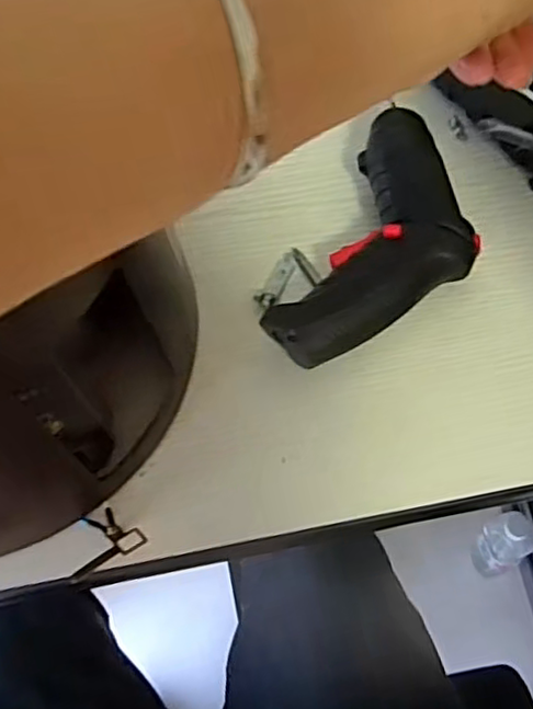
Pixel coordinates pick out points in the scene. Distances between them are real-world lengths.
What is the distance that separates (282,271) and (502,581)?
0.78 m

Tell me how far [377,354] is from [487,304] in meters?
0.07

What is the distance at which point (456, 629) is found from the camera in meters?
1.01

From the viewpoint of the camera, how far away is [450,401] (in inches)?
15.39

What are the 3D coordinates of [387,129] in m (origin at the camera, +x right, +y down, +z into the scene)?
(0.073, -0.133, 0.425)

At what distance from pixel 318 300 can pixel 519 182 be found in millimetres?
161

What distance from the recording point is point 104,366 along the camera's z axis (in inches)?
14.00

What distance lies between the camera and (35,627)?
610 millimetres

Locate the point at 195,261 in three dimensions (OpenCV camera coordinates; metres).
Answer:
(-0.041, -0.055, 0.435)

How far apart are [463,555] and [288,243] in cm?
75.3

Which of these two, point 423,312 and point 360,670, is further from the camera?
point 360,670

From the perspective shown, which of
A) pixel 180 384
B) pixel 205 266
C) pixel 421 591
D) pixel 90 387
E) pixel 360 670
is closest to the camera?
pixel 90 387

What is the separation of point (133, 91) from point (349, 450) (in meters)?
0.25

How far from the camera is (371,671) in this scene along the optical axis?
20.88 inches

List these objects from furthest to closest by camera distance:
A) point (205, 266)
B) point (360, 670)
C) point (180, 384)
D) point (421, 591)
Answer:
point (421, 591), point (360, 670), point (205, 266), point (180, 384)

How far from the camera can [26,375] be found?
32.2cm

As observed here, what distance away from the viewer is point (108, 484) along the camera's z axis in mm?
360

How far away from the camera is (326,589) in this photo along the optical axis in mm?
562

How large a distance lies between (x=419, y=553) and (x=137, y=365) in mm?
796

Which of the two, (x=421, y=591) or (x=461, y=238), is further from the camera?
(x=421, y=591)

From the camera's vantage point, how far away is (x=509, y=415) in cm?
38.6

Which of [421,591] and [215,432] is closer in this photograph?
[215,432]

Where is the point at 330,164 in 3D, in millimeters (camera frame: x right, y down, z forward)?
(42, -121, 459)
